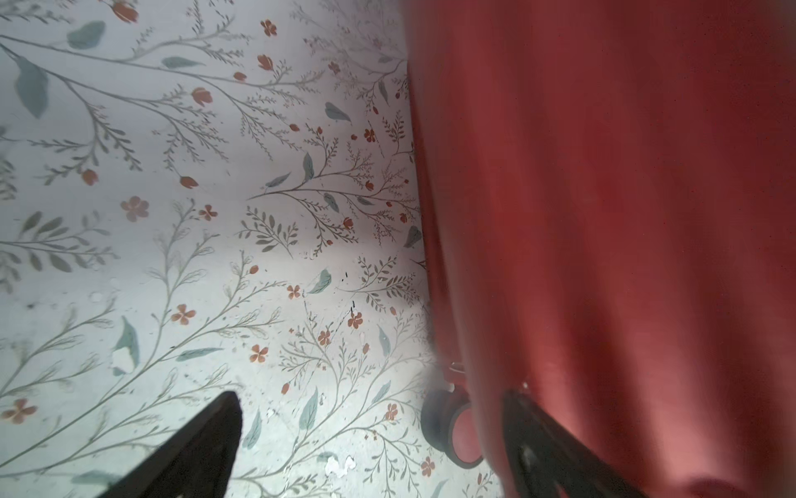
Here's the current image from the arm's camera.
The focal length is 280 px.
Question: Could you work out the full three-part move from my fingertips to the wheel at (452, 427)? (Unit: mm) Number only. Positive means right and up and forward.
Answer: 77, -198, 115

